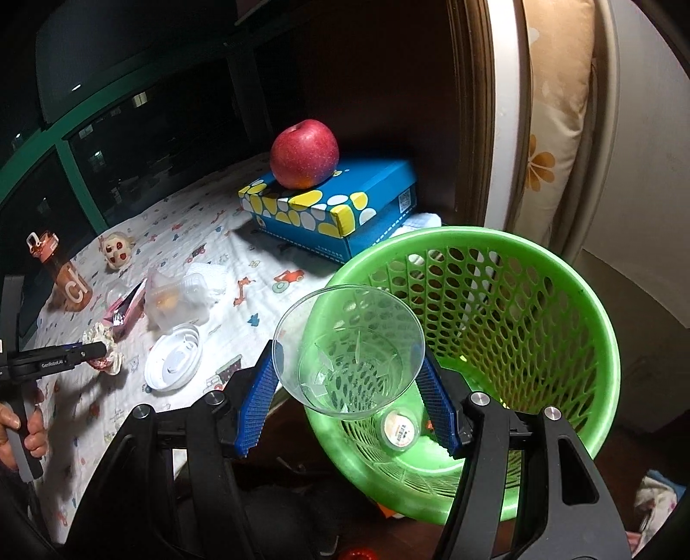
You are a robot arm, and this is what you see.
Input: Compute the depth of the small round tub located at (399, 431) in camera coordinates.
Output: 31.6 cm.
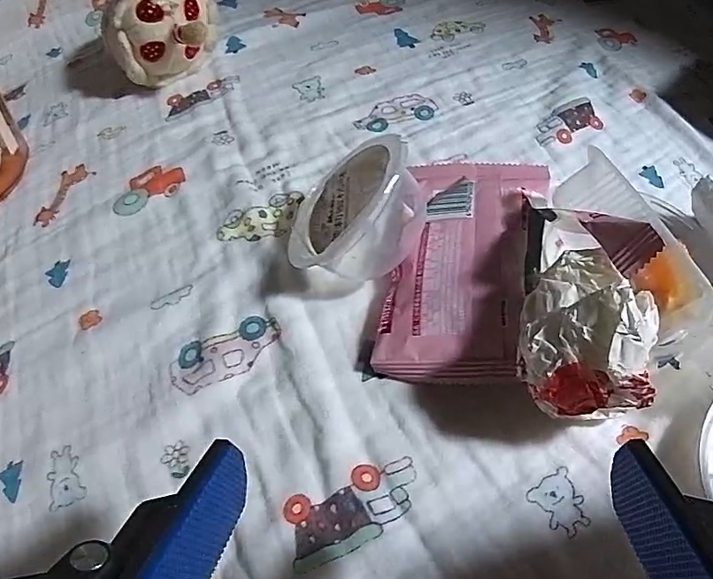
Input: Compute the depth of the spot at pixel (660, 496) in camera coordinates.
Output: 8.9 cm.
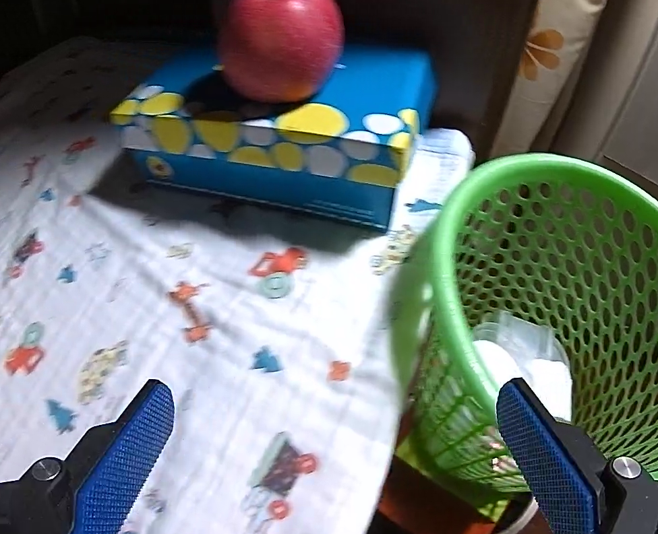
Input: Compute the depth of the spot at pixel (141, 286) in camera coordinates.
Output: 28.0 cm.
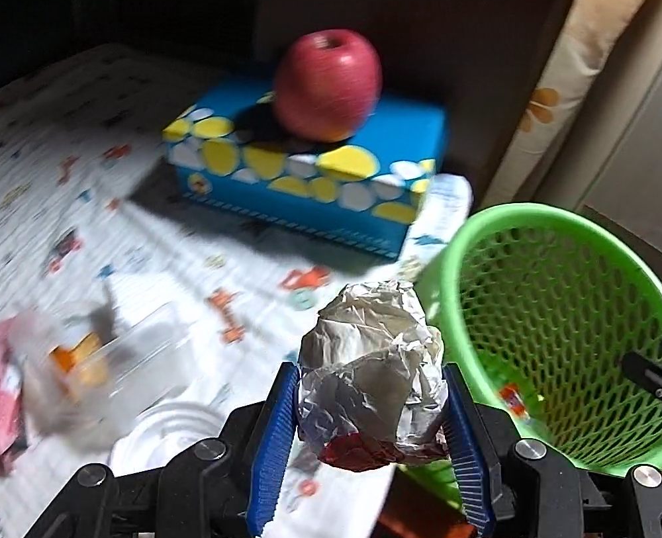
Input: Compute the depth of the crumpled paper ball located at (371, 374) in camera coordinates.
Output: 10.1 cm.
